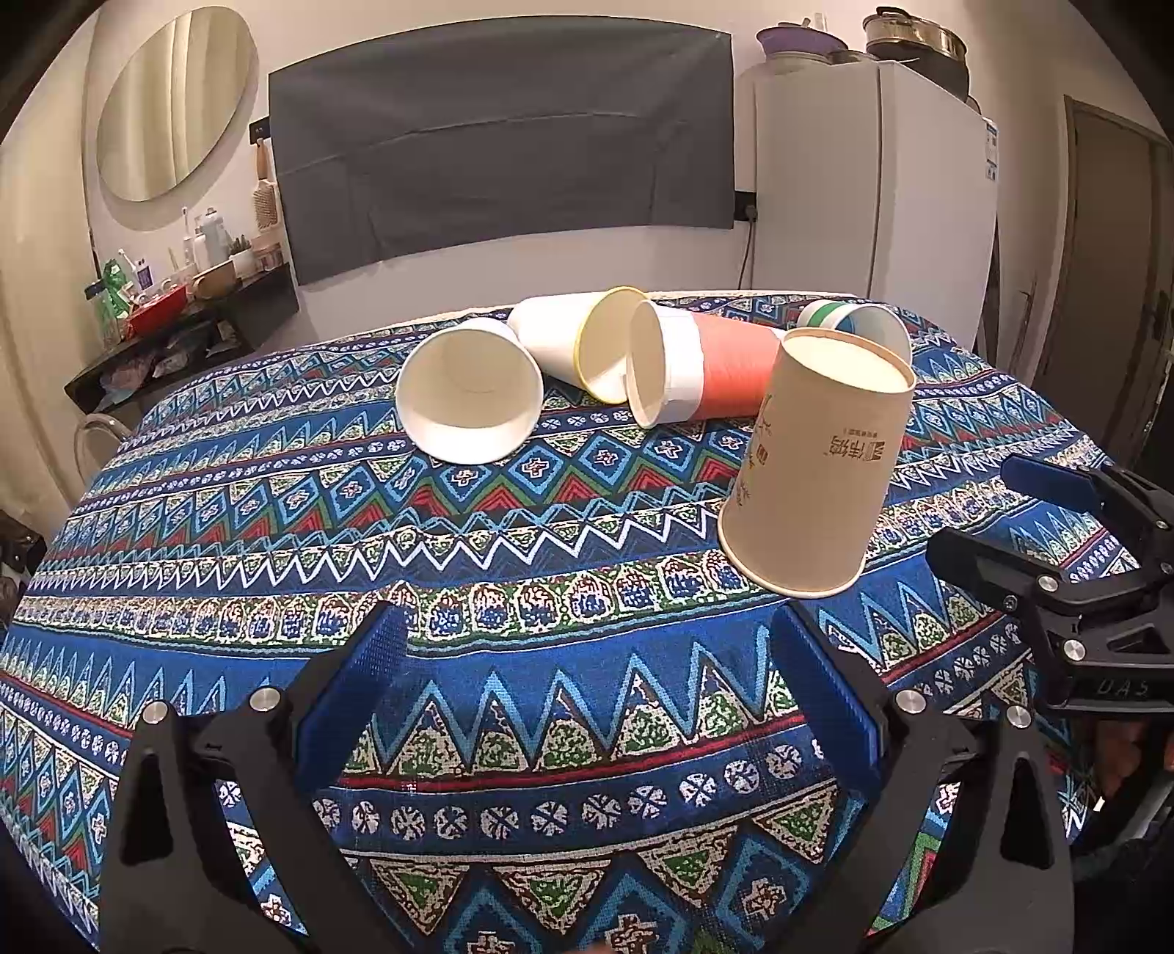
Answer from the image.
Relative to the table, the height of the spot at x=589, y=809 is 0 inches.
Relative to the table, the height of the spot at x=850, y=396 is 3 inches.
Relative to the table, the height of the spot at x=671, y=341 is 2 inches.
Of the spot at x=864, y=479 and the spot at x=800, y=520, the spot at x=800, y=520 is lower.
